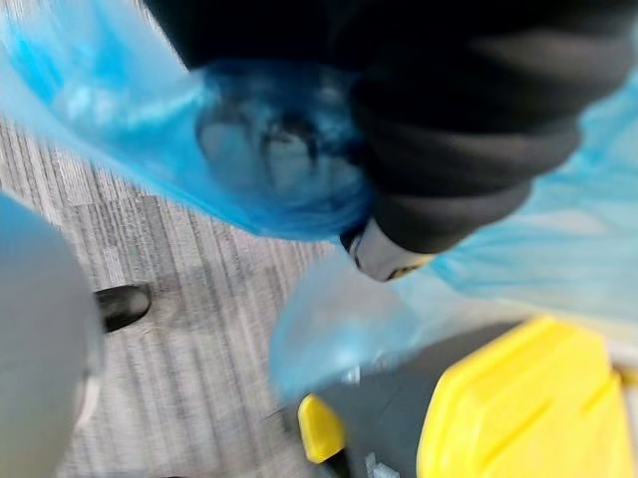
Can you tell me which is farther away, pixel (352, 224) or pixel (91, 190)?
Pixel (91, 190)
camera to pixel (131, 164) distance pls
10.0 centimetres
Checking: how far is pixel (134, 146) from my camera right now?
9.5 centimetres
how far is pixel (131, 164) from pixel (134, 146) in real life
0.8 centimetres
